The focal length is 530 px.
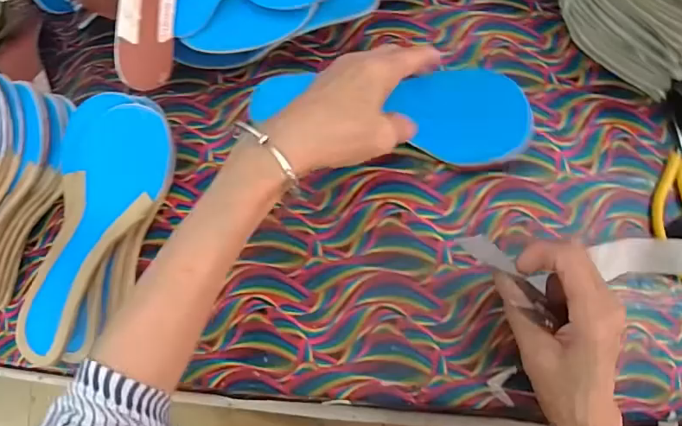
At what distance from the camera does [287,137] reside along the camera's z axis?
30.3 cm

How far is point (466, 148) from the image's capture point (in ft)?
1.359

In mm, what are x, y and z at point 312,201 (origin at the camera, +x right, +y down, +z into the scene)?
(-23, -9, 423)

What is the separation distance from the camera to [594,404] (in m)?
0.291

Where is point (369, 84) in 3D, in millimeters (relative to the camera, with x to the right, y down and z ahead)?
(20, -81, 329)

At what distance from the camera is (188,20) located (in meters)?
0.435

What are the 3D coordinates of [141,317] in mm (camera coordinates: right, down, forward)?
(-113, 59, 283)

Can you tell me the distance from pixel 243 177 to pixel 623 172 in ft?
1.011

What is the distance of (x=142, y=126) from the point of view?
385 mm

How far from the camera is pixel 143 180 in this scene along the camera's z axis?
391mm

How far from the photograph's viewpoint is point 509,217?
40.3 cm

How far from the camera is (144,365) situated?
0.281 metres

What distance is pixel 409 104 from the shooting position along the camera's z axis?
42.8 cm
